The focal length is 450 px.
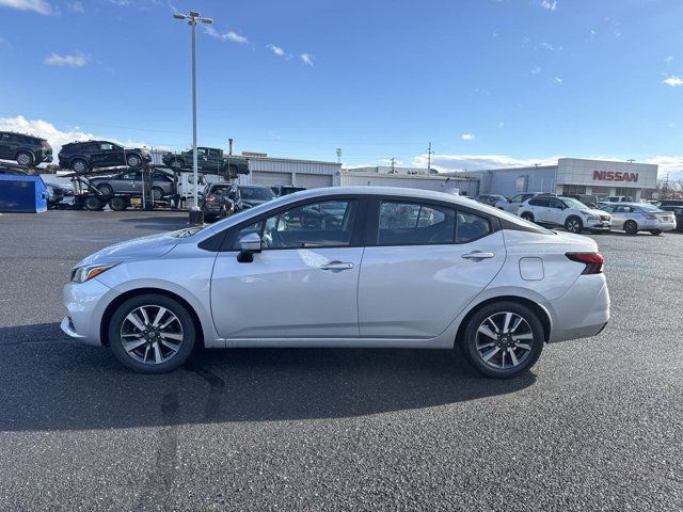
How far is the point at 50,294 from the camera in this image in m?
6.32

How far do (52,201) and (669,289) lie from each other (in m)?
29.8

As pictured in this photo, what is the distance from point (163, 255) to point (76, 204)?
25.4 metres

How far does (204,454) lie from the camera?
276cm

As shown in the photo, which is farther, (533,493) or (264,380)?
(264,380)

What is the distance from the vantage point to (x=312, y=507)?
7.66 ft

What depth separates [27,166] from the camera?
24.0 metres

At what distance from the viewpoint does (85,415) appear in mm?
3154

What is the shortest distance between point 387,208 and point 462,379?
163cm

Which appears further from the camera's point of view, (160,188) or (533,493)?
(160,188)

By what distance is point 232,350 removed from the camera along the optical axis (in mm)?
4406

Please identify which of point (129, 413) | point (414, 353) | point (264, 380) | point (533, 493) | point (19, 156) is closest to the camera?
point (533, 493)

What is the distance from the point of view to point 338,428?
10.1ft

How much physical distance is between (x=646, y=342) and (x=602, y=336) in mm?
426

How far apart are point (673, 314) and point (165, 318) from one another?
21.7 feet

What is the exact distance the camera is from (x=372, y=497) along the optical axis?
242 cm

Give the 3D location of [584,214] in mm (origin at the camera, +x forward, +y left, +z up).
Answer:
(19453, -10555, 1786)

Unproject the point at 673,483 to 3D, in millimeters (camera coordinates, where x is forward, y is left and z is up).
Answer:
(2590, -1924, -1319)

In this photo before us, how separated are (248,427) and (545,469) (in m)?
1.92

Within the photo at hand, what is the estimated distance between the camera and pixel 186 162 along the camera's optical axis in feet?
91.5

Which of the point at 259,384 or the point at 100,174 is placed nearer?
the point at 259,384

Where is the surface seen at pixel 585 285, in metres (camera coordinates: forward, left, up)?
(3.86, -2.10, -0.25)

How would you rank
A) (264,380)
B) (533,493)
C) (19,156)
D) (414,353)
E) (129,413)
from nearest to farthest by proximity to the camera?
(533,493) → (129,413) → (264,380) → (414,353) → (19,156)
